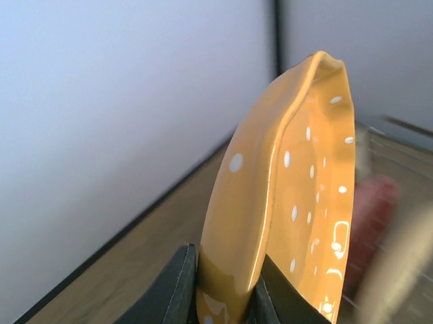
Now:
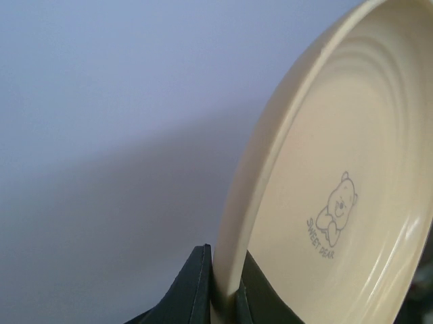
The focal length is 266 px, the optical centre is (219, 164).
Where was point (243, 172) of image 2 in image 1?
moved
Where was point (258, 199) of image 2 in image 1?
moved
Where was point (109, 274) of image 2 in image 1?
out of view
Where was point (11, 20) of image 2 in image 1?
out of view
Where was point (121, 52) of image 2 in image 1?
out of view
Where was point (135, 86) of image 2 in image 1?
out of view
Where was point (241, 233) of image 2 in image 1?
moved
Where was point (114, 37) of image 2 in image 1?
out of view
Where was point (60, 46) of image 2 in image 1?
out of view
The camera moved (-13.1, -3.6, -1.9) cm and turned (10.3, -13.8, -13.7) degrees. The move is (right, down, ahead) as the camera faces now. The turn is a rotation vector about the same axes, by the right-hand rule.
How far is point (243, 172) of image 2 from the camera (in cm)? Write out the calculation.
In image 1: it moved, so can't triangulate
Depth ≈ 8.0 cm
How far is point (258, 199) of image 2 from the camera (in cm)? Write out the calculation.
In image 1: it moved, so can't triangulate
Depth ≈ 7.6 cm
